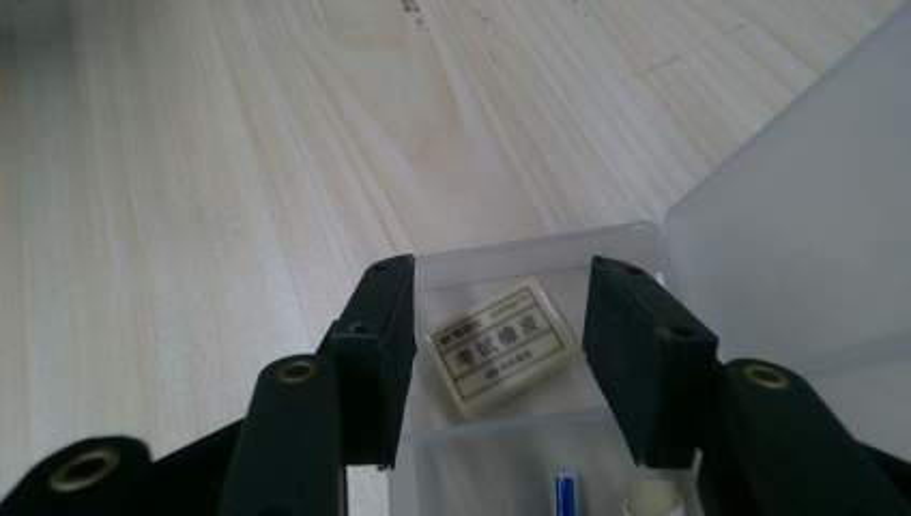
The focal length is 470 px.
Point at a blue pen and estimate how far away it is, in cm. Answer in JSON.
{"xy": [564, 489], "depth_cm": 10.4}
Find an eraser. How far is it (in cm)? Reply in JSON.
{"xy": [501, 347], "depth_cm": 11.4}
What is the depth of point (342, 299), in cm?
13.8
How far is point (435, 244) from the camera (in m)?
0.142
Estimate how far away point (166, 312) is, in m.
0.142
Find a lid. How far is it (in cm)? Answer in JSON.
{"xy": [774, 203], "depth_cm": 8.6}
